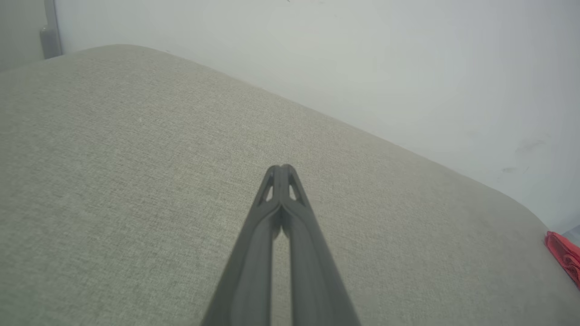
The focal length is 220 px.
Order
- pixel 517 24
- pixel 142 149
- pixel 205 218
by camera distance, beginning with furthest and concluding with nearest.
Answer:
pixel 517 24 > pixel 142 149 > pixel 205 218

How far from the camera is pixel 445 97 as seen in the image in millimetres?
600

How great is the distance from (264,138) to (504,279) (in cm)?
37.4

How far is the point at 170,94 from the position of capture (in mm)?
312

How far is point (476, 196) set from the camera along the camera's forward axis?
43.5 centimetres

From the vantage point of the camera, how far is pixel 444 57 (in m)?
0.543

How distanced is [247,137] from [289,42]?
0.383 metres

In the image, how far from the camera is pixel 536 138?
63.3cm

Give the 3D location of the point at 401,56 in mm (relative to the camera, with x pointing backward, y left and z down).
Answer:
(-555, -283, -253)

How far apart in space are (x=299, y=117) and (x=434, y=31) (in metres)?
0.411

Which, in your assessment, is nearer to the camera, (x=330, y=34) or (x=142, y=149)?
(x=142, y=149)

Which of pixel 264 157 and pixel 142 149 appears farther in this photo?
pixel 264 157

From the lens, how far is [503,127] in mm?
628

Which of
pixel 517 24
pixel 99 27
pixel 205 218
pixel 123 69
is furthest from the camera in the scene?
pixel 99 27

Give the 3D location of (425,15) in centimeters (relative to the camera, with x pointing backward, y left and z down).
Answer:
(-49.8, -31.3, -32.5)

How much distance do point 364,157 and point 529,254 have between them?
12.68 inches

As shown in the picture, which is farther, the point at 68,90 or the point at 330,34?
the point at 330,34

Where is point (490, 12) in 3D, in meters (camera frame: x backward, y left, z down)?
(-0.476, -0.458, -0.328)

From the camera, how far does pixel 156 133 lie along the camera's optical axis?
244 mm

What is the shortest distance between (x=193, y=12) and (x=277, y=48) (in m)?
0.228

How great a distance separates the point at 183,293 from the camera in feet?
0.502

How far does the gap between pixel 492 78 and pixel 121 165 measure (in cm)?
80.2

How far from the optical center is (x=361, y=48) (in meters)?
0.555
